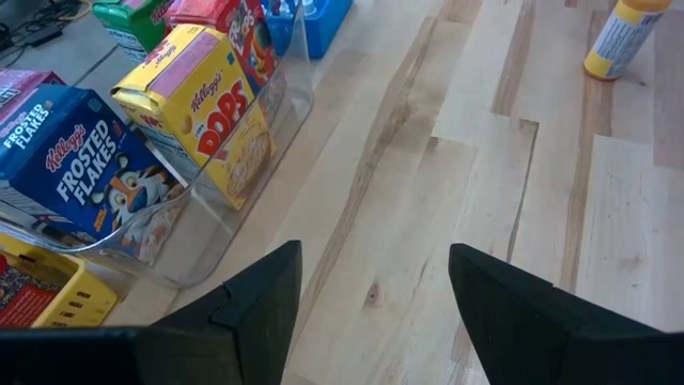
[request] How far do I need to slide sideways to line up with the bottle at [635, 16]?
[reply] 22.2 centimeters to the right to line up with the bottle at [635, 16].
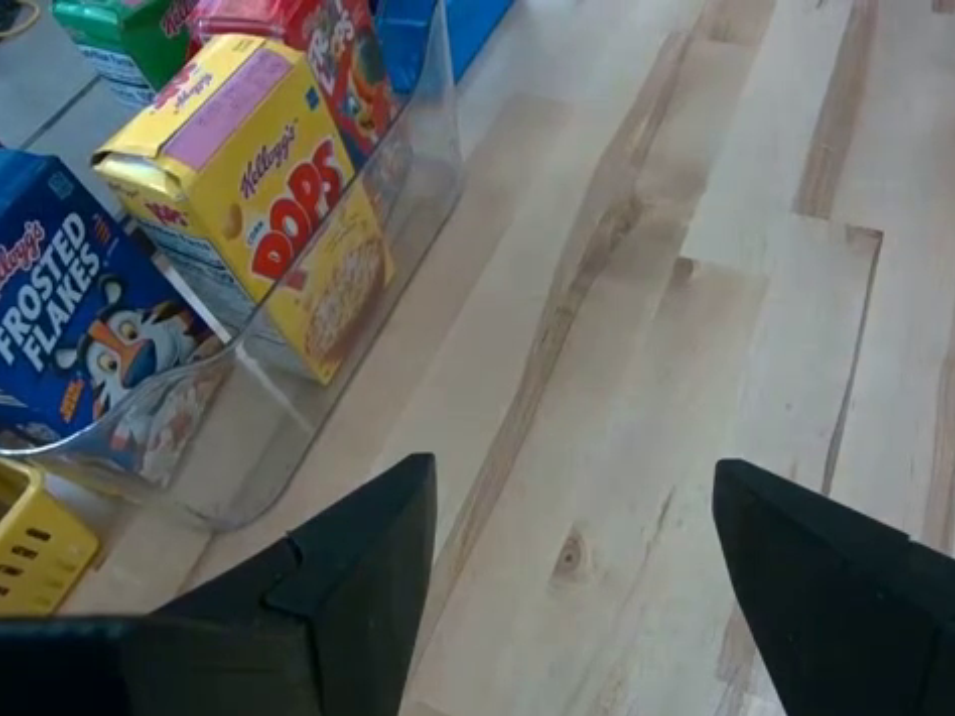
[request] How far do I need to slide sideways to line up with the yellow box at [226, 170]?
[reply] 10.5 centimeters to the left to line up with the yellow box at [226, 170].
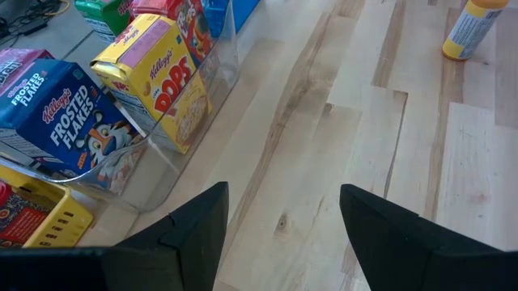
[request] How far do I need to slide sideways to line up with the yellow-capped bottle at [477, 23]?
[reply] 22.9 centimeters to the right to line up with the yellow-capped bottle at [477, 23].
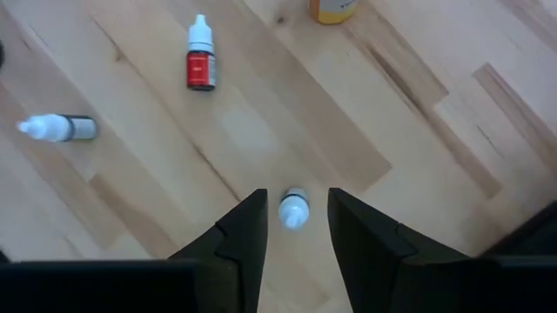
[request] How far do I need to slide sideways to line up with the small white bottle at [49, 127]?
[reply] 15.4 centimeters to the left to line up with the small white bottle at [49, 127].
